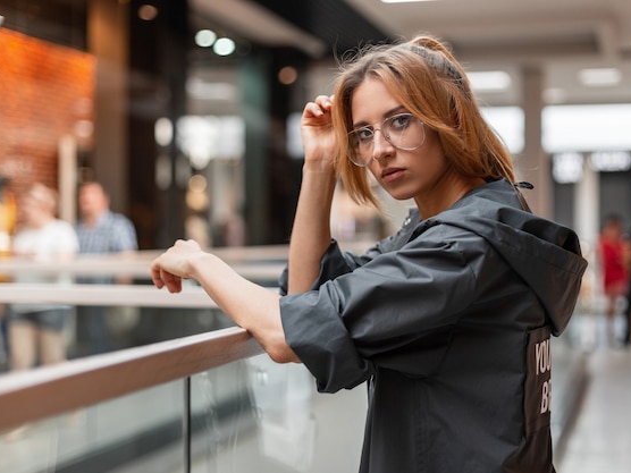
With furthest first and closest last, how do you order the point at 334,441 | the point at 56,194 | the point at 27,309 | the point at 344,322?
the point at 56,194 > the point at 27,309 > the point at 334,441 > the point at 344,322

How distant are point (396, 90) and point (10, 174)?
24.2 feet

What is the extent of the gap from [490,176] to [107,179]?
8127 millimetres

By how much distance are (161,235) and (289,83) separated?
404 centimetres

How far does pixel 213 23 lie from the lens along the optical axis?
11.0m

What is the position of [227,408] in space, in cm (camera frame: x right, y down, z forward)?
(-19, 38, 209)

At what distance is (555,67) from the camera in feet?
42.5

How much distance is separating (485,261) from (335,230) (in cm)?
1538

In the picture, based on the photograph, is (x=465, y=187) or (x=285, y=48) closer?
(x=465, y=187)

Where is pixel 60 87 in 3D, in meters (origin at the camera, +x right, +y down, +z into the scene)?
(-2.45, -1.43, 9.18)

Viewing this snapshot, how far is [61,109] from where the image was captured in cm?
930

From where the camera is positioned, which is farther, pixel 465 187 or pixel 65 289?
pixel 65 289

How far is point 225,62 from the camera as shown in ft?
39.0

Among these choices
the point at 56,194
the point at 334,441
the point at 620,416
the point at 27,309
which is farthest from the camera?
the point at 56,194

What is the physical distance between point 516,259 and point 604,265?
42.8 ft

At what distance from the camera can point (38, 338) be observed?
202 inches

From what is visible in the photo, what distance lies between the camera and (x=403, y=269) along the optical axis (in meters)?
1.33

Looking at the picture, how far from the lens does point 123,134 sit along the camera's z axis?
960 cm

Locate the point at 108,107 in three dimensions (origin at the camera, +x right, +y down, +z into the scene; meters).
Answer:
(-2.07, -1.29, 9.51)

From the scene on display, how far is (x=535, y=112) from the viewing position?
468 inches

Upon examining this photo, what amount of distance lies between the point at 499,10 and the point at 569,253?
871 cm

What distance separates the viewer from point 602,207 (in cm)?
1864

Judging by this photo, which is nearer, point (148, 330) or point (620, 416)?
point (148, 330)
